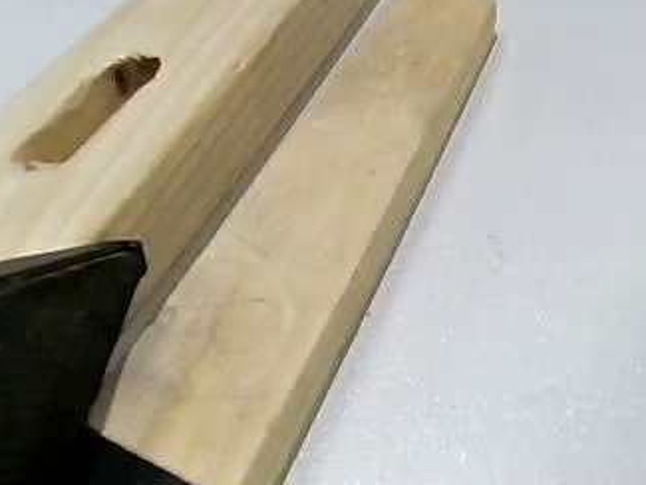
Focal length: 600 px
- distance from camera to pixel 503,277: 10.9 cm
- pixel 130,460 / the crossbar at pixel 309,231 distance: 4.5 cm
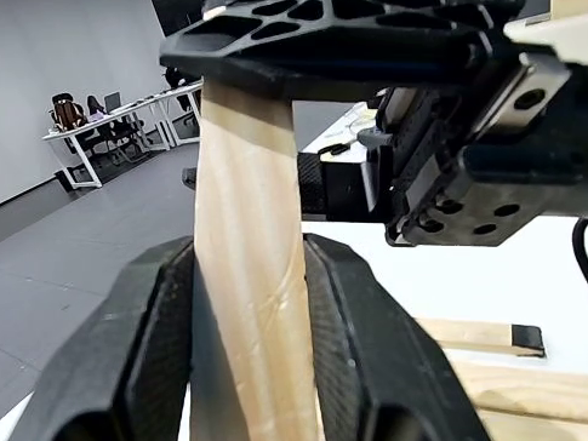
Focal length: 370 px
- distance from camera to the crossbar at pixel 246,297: 8.6 cm
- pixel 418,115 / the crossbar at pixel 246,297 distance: 10.0 cm
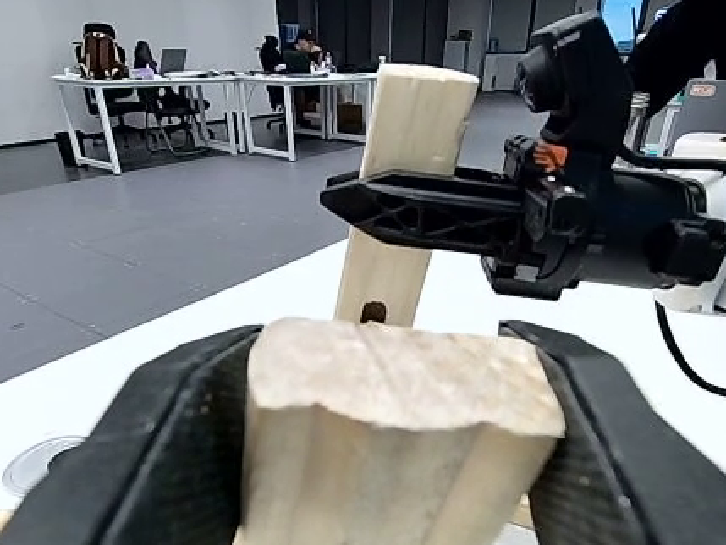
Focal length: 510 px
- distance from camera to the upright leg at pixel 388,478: 6.7 cm
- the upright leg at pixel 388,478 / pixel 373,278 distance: 16.9 cm
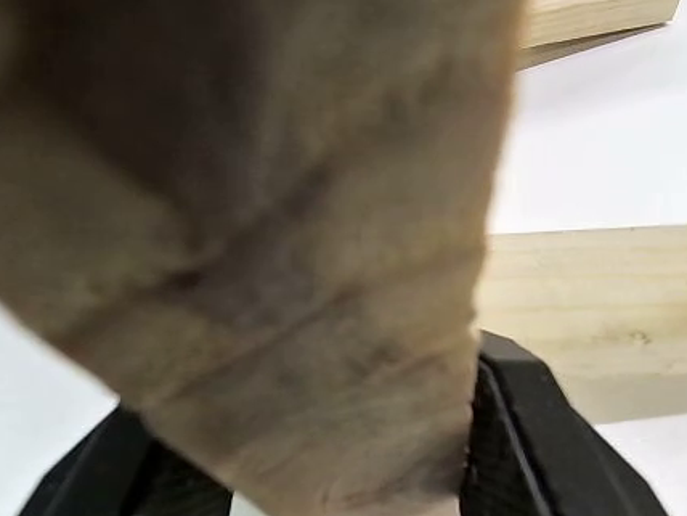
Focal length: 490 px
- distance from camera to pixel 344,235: 4.6 cm
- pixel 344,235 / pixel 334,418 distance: 2.4 cm
